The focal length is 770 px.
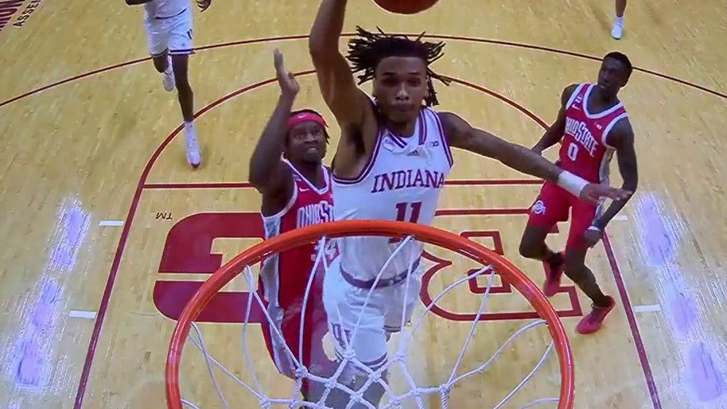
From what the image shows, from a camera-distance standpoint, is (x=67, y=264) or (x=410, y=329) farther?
(x=67, y=264)

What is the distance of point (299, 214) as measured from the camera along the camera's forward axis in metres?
3.05

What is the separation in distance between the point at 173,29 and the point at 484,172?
226 cm

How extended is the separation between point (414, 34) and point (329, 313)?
4.65 meters

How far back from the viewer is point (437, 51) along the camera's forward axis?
280 centimetres

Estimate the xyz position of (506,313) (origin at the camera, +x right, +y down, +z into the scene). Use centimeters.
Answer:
(75, 57, 406)

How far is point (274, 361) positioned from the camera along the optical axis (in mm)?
3477

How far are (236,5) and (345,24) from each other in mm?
1274

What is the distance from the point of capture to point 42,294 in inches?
171

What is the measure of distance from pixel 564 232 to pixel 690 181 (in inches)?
43.1

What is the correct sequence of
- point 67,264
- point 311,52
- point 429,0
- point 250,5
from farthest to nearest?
1. point 250,5
2. point 67,264
3. point 429,0
4. point 311,52

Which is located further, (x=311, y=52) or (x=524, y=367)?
(x=524, y=367)

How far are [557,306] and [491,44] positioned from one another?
10.7 ft

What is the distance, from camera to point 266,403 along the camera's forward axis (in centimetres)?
286

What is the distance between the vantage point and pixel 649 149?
5.35 metres

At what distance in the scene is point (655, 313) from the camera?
408 centimetres

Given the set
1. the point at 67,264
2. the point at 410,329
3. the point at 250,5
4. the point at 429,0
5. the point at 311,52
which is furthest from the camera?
the point at 250,5

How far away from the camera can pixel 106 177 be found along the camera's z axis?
520 centimetres

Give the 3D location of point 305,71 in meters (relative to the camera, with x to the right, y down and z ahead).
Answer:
(-0.48, -1.09, 6.28)

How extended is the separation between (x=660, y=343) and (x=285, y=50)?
4095 millimetres

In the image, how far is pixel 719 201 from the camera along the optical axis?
4.86 metres

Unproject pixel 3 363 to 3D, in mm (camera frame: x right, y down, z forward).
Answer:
(-1811, 797, 3957)

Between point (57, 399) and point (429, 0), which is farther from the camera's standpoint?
point (57, 399)
